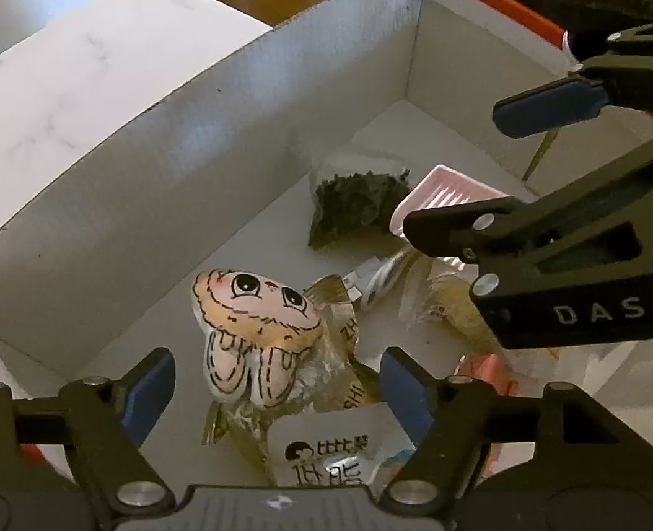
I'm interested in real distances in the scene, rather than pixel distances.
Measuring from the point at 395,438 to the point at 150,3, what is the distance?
0.407 m

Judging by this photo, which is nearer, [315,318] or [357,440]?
[357,440]

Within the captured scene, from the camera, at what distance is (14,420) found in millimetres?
73

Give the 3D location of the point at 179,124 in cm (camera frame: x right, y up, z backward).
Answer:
(-5.5, 5.3, -16.5)

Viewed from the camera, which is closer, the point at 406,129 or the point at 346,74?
the point at 346,74

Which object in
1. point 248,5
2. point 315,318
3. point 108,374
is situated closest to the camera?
point 315,318

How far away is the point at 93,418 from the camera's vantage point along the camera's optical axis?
78 mm

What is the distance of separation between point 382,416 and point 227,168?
0.417ft

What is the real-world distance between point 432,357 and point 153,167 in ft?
0.499

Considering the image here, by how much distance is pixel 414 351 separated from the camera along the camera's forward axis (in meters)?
0.219

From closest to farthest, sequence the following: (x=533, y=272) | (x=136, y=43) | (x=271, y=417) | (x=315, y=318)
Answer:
(x=533, y=272) < (x=271, y=417) < (x=315, y=318) < (x=136, y=43)

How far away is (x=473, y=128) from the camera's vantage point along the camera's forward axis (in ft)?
0.898

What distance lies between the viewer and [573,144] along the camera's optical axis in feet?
0.729

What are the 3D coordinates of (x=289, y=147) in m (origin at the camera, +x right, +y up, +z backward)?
(-0.019, 0.061, -0.234)

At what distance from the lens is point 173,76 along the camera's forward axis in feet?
1.022

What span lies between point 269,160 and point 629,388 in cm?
23.6

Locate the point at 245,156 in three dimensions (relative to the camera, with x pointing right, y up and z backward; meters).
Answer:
(-0.038, 0.051, -0.211)

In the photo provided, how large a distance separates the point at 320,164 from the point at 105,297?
5.70 inches

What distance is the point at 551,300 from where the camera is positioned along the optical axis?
0.095 metres

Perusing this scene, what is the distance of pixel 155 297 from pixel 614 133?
25.0 cm

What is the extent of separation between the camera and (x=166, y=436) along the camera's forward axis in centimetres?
19.9

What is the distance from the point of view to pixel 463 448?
0.243 ft

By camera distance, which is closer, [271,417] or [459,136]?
[271,417]
